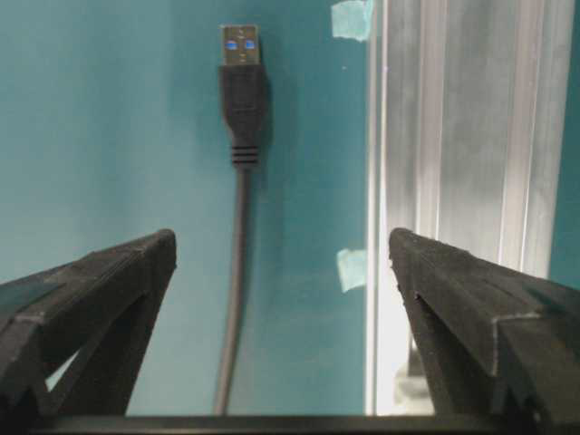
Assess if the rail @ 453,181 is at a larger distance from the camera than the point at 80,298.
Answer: yes
